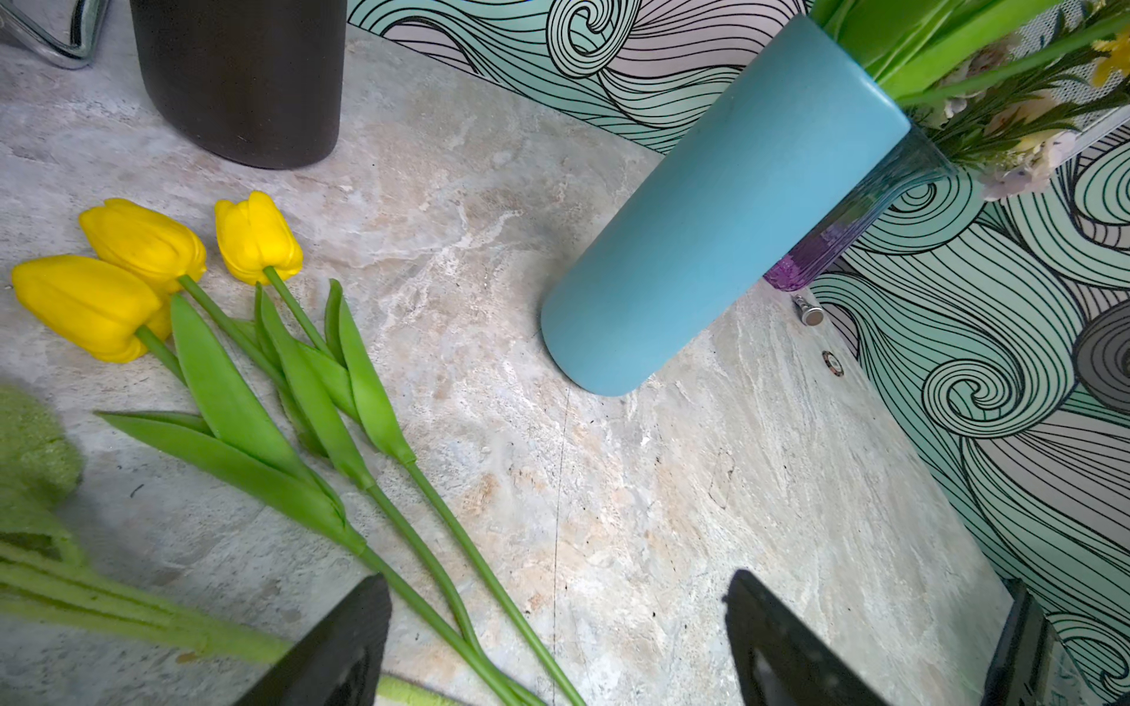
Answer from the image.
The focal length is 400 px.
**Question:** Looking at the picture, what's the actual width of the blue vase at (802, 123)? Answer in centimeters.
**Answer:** The blue vase at (802, 123): about 8 cm.

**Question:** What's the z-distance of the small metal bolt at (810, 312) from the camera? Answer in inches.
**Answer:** 24 in or so.

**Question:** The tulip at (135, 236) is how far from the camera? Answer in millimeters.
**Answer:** Roughly 175 mm from the viewpoint.

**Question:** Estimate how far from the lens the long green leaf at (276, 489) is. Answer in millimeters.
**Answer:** The camera is 169 mm from the long green leaf at (276, 489).

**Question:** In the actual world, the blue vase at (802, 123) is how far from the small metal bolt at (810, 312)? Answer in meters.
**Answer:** It comes to 0.51 m.

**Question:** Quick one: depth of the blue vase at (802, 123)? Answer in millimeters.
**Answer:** Close to 170 mm.

